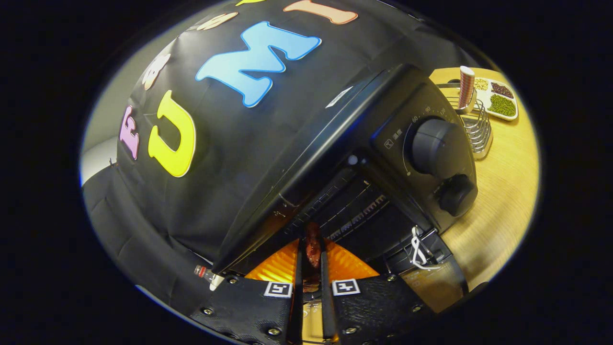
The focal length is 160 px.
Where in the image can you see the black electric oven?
[364,143]

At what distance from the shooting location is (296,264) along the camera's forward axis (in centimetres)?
9.1

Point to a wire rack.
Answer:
[476,127]

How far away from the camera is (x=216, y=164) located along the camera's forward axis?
448 millimetres

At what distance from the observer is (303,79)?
13.08 inches

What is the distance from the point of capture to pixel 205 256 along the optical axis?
1.838ft

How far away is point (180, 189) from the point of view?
47.5 centimetres

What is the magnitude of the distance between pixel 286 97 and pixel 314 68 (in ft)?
0.395

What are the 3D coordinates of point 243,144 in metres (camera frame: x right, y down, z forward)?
(-0.193, -0.105, 0.426)

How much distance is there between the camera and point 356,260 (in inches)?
3.58

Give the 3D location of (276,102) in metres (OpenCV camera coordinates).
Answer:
(-0.084, -0.227, 0.368)

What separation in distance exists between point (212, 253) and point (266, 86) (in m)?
0.835

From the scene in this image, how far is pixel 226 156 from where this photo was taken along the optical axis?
0.439 m

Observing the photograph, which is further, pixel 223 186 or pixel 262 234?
pixel 223 186

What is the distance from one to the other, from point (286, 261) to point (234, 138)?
42.5 cm

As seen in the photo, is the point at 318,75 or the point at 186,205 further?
the point at 186,205

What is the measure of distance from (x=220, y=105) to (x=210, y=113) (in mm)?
39

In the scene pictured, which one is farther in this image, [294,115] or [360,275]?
[294,115]

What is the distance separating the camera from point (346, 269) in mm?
82
